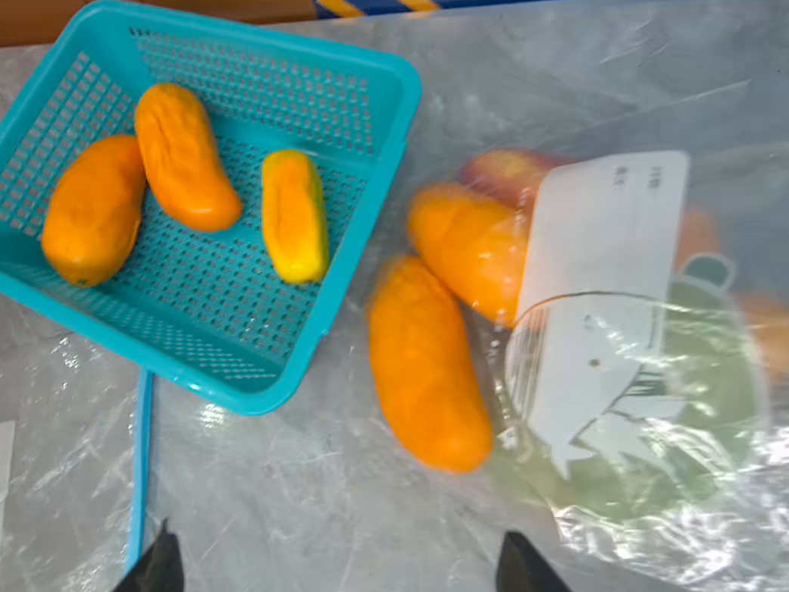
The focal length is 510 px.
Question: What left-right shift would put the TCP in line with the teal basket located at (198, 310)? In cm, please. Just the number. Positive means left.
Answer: +13.3

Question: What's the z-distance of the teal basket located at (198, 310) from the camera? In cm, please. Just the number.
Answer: 46.1

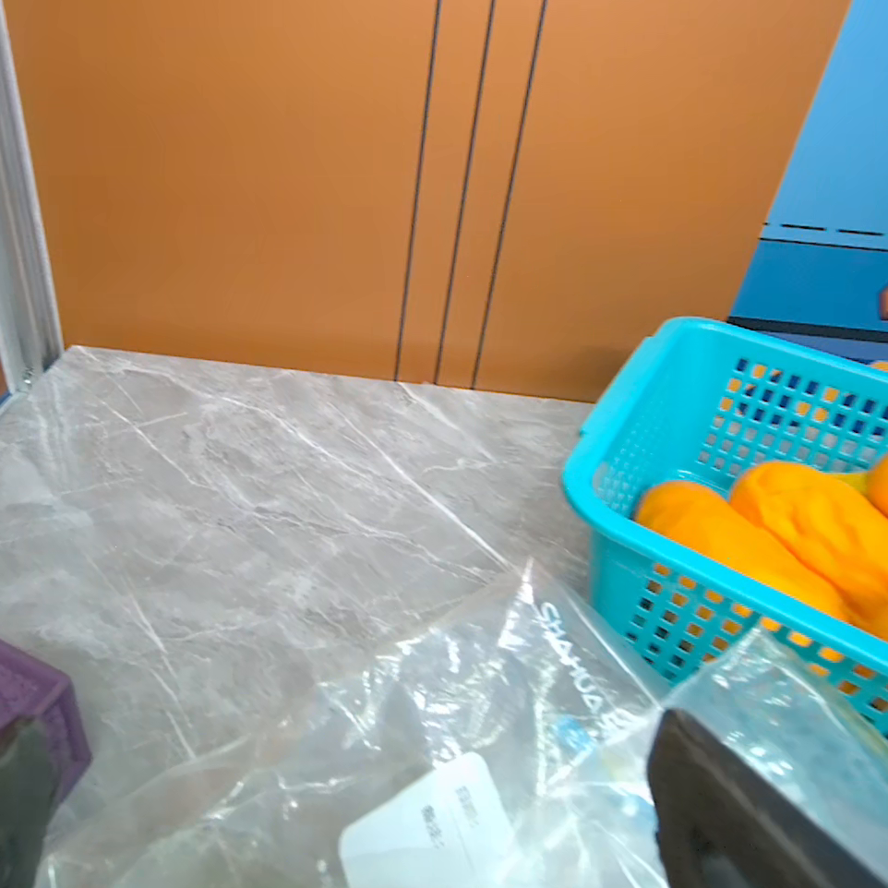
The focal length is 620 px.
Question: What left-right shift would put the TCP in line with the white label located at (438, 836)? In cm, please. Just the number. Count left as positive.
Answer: -3.4

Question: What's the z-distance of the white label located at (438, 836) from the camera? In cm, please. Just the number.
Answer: 25.3

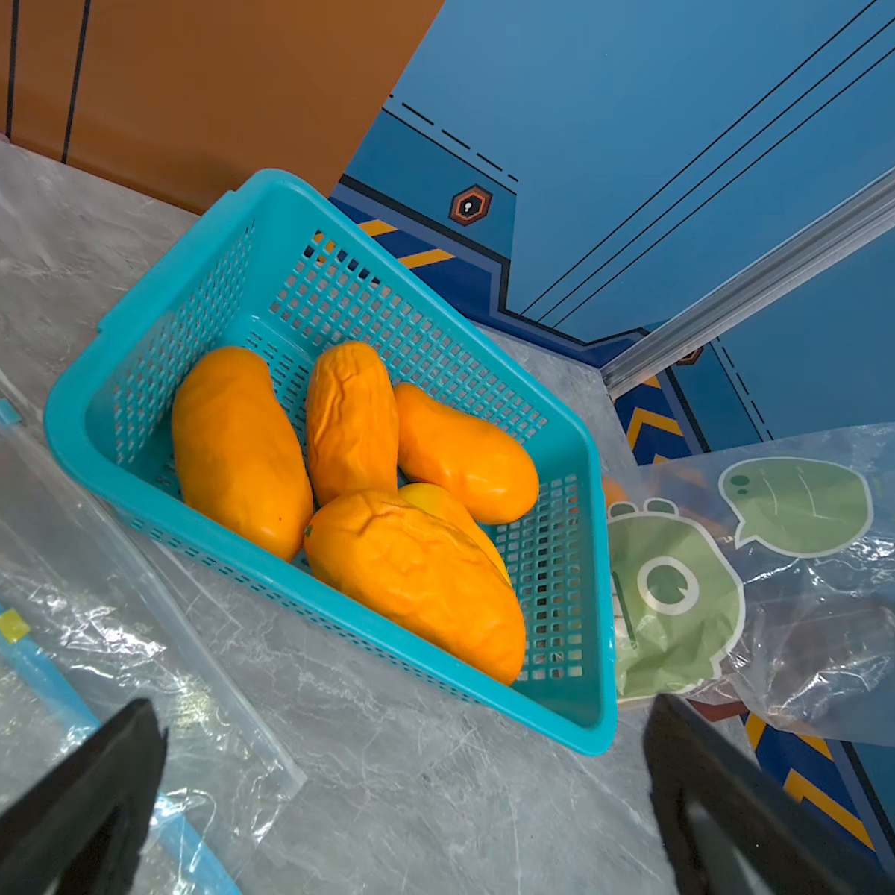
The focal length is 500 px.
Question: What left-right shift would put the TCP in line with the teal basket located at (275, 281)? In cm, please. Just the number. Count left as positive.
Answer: +10.3

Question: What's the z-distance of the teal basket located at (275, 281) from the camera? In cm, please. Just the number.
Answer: 39.5

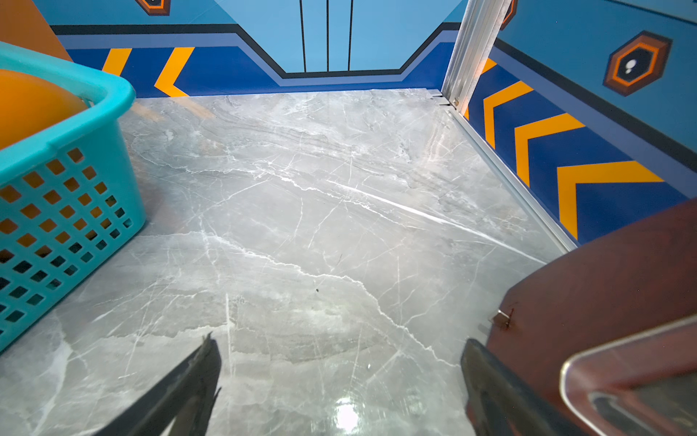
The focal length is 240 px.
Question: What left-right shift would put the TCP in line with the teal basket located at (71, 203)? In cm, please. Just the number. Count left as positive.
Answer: +16.5

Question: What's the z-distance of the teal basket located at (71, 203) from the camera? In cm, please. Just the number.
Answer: 14.8

